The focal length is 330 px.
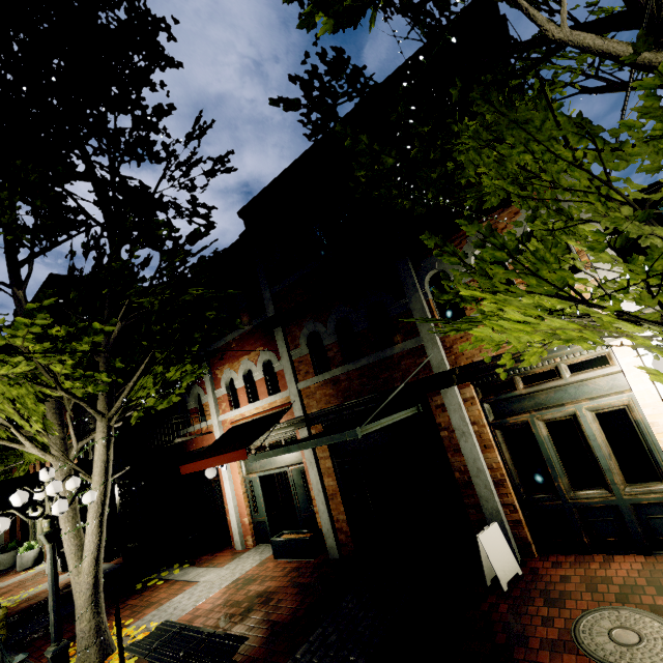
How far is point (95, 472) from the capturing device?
6.90m

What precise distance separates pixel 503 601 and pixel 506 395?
10.2 feet

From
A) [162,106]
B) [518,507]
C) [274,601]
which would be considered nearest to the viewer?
[518,507]

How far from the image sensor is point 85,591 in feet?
21.1

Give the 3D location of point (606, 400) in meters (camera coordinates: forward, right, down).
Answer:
(5.27, 4.37, 1.09)

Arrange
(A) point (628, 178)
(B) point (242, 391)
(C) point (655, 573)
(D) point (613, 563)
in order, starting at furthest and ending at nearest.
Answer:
1. (B) point (242, 391)
2. (D) point (613, 563)
3. (C) point (655, 573)
4. (A) point (628, 178)

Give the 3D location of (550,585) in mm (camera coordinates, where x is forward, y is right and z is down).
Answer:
(4871, 3219, 3737)

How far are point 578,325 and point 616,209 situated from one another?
3.89 feet

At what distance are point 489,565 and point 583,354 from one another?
373 centimetres

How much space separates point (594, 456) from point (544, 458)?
70cm

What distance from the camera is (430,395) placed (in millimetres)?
6883

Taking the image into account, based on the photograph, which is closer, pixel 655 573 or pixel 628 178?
pixel 628 178

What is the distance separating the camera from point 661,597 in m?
4.10

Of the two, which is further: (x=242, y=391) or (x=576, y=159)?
(x=242, y=391)

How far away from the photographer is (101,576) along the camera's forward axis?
6684 mm

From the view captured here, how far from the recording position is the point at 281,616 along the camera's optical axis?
610cm

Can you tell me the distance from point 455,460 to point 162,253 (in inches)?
267

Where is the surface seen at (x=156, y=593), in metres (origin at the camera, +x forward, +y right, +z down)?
(9.01, -4.74, 7.11)

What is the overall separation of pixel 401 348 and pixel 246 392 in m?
5.93

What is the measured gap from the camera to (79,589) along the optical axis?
6484mm

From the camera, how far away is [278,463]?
1023cm

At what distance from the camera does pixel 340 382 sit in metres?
8.20
